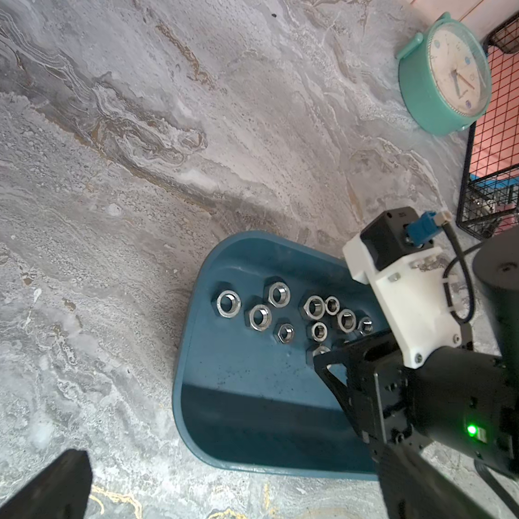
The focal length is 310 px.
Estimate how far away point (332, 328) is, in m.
0.33
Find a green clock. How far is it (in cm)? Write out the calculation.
Location: (443, 64)
Endpoints: (414, 37), (475, 120)
Size in the image = sqrt((475 - 414)^2 + (120 - 37)^2) = 103 px
Physical size ≈ 12.3 cm
Distance from the camera = focal length * physical size / size in the image = 310 * 12.3 / 103 = 37.0 cm
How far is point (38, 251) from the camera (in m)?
0.24
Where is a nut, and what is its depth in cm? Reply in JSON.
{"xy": [229, 301], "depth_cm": 28.9}
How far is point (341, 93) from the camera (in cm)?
36.1
